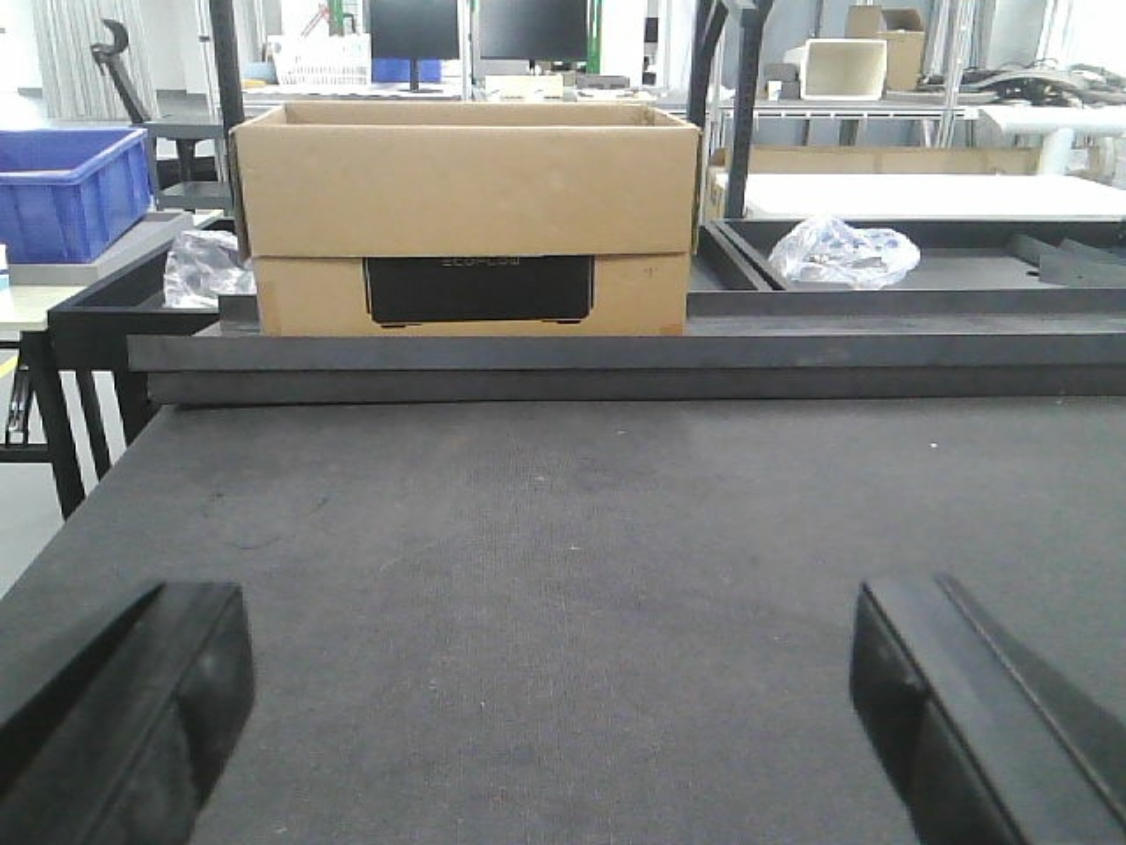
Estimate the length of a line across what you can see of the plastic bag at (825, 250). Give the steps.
True span ≈ 25.8 cm
Opposite edges: (776, 245), (918, 262)
Apparent span = √((918 − 776)² + (262 − 245)²) = 143 px
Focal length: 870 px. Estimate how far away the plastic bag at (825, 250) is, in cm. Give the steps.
Distance from the camera = focal length × true span / apparent span = 870 × 25.8 / 143 = 157.0 cm
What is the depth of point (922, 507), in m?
0.757
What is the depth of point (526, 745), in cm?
50.6
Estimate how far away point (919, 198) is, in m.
2.194
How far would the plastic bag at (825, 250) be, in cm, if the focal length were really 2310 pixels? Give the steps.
Distance from the camera = focal length × true span / apparent span = 2310 × 25.8 / 143 = 416.8 cm
